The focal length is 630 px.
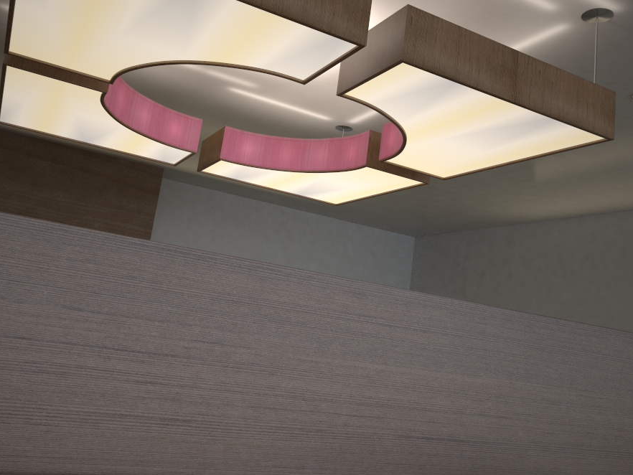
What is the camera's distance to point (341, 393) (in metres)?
1.27

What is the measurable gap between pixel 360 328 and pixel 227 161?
2.87 meters

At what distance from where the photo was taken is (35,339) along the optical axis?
1.02 metres

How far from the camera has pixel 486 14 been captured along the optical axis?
9.85 feet

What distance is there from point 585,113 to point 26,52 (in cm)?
241

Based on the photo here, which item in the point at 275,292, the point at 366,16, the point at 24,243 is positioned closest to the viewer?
the point at 24,243

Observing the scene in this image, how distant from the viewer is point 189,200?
7.71 m

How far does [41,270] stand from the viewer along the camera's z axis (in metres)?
1.03

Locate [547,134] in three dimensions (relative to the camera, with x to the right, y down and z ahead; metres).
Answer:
(1.03, -0.46, 2.83)

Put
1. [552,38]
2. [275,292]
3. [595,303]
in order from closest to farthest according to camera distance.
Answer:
[275,292], [552,38], [595,303]

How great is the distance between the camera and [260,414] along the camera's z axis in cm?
118

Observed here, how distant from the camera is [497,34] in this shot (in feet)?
10.4

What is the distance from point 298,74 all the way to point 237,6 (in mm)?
534

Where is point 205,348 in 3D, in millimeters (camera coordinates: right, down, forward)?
(-198, 197, 1146)

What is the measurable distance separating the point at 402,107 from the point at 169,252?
184 cm

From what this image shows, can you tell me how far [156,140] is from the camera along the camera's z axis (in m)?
3.75

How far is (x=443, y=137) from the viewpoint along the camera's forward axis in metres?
3.05

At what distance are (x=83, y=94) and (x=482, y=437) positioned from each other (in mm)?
2550

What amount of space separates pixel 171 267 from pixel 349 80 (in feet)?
5.48

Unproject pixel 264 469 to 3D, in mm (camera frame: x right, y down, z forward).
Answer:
(-95, 419, 1181)

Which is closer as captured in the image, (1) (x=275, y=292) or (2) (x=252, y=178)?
(1) (x=275, y=292)

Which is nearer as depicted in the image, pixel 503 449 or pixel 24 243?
pixel 24 243

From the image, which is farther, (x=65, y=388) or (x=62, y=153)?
(x=62, y=153)
